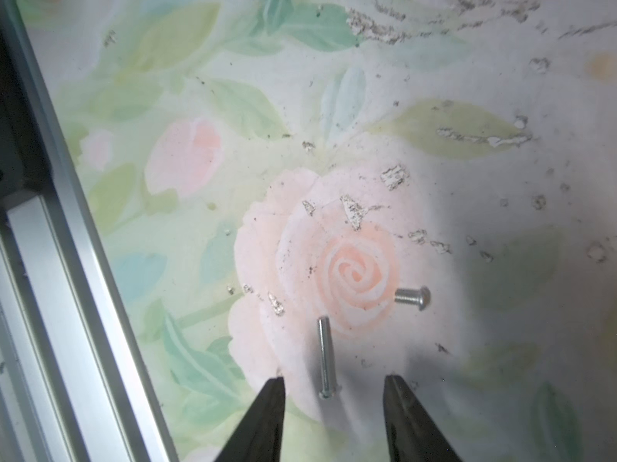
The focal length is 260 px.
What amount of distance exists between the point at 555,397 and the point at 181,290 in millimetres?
177

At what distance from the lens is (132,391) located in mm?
134

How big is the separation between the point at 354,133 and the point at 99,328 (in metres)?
0.157

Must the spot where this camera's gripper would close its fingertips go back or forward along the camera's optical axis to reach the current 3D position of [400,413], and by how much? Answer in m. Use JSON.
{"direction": "back", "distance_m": 0.022}

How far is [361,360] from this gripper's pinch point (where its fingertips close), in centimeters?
2.8

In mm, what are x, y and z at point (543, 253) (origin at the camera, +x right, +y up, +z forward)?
(105, -9, 108)

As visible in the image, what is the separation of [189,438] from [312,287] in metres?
0.091

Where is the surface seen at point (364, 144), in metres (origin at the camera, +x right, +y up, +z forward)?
(0.027, 0.038, 0.123)

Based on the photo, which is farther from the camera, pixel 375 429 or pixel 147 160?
pixel 147 160

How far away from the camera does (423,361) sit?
0.367 ft

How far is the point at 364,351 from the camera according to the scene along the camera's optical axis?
0.381 ft

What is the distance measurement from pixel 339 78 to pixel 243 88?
0.048 meters

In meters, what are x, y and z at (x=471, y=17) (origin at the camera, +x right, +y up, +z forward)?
(0.077, 0.093, 0.119)

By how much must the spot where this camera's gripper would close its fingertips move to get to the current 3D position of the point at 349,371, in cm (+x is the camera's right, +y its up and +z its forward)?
(1.1, -0.7, 2.3)

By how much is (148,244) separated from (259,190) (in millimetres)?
62

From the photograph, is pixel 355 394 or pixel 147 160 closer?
pixel 355 394

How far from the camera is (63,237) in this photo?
0.145 m

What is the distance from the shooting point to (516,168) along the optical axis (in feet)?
0.366

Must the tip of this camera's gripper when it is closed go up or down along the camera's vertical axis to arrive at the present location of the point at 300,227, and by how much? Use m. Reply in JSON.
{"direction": "up", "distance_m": 0.055}

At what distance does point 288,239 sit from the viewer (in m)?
0.126

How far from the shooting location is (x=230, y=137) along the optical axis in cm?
13.3

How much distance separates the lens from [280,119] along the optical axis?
13.0cm

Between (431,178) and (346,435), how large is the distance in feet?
0.382

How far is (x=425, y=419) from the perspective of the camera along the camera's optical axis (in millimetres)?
68

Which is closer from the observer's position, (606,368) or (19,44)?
(606,368)
